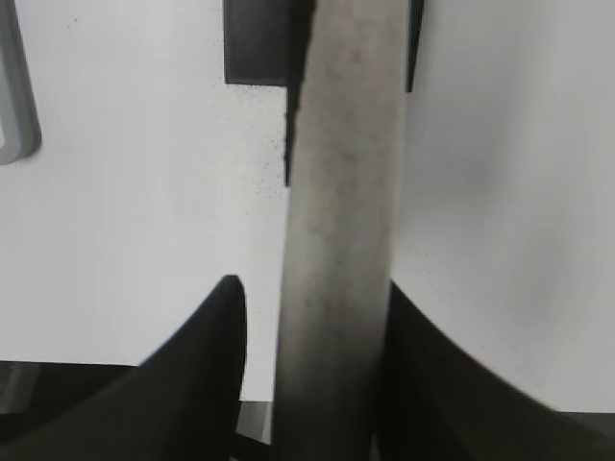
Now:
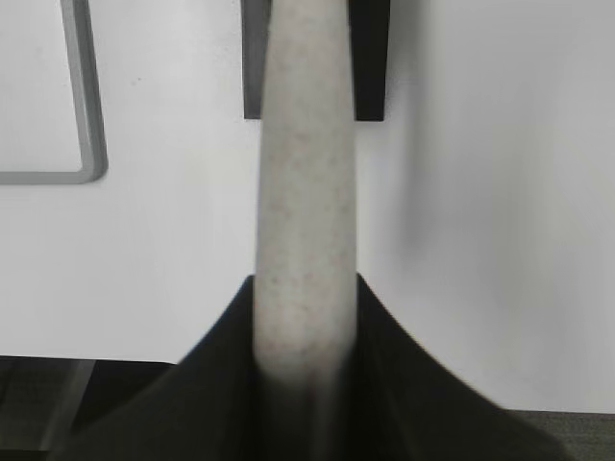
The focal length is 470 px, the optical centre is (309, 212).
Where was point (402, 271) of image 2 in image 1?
[416, 272]
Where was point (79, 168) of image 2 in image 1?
[2, 145]
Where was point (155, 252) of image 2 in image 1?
[111, 246]
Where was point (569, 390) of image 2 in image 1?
[585, 393]
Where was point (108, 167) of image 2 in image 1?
[40, 141]
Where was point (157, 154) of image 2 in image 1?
[107, 126]
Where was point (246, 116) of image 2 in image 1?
[227, 80]
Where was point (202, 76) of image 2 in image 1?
[165, 21]
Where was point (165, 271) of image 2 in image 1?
[126, 268]
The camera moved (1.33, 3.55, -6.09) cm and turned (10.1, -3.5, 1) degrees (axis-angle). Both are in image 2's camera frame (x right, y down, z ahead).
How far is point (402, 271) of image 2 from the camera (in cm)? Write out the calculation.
Same point in image 1: (416, 272)
Lens distortion: small
Corrected for the turn = (416, 272) rotated by (-10.1, 3.5, -1) degrees = (453, 359)
Parallax in y = 359 - 271 = 88 px
Pixels from centre = 359 - 212 = 147 px
Depth = (focal length · move down - pixels from centre · move ahead) / parallax = (470 · 3.55 - 147 · (-6.09)) / 88 = (1668.5 - (-895.23)) / 88 = 2563.73 / 88 = 29.1 cm
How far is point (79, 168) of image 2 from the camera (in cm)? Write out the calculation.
Same point in image 1: (2, 145)
Lens distortion: small
Corrected for the turn = (2, 145) rotated by (-10.1, 3.5, -1) degrees = (43, 234)
Parallax in y = 234 - 168 = 66 px
Pixels from centre = 234 - 212 = 22 px
Depth = (focal length · move down - pixels from centre · move ahead) / parallax = (470 · 3.55 - 22 · (-6.09)) / 66 = (1668.5 - (-133.98)) / 66 = 1802.48 / 66 = 27.3 cm
